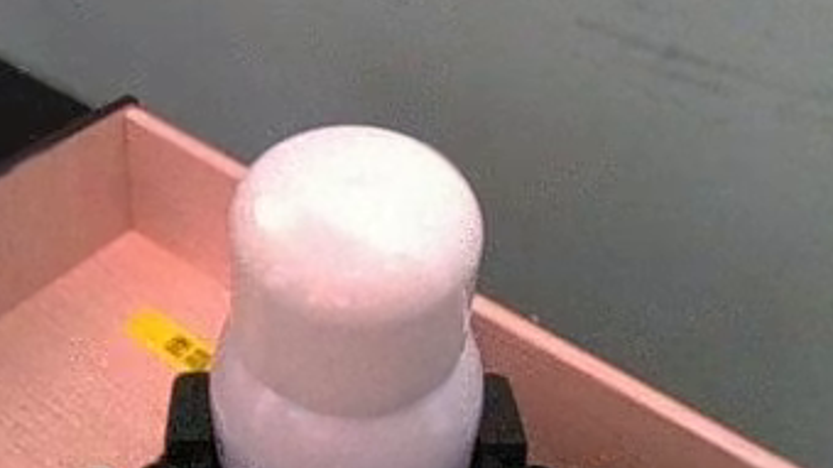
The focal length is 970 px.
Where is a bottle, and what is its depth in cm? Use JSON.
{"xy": [344, 373], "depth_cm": 12.4}
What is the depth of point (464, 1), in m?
0.375
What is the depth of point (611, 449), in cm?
25.1
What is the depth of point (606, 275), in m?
0.389
